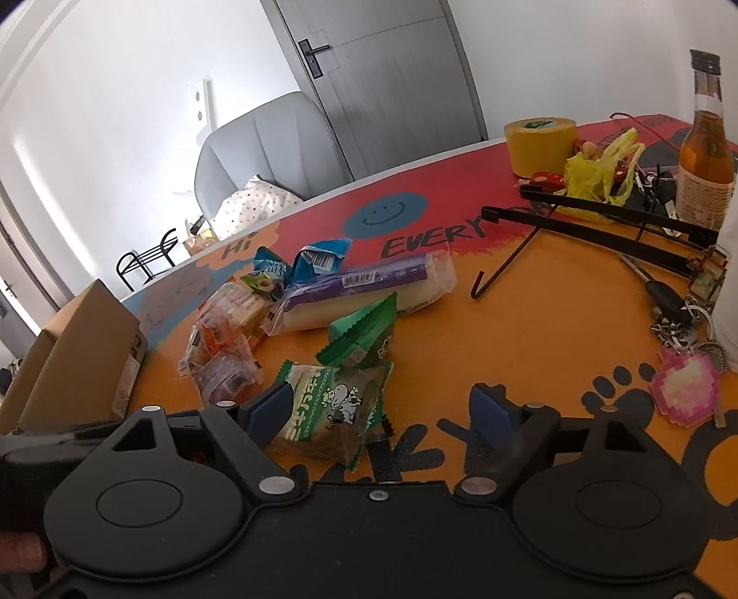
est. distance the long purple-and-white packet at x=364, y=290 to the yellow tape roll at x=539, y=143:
23.0 centimetres
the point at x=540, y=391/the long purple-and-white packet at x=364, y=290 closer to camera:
the point at x=540, y=391
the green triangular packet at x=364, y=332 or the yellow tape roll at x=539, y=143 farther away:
the yellow tape roll
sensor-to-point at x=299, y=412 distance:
17.4 centimetres
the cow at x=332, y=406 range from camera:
16.7 centimetres
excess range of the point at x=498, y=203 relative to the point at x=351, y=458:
14.3 centimetres
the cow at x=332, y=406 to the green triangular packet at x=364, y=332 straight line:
4.2 centimetres
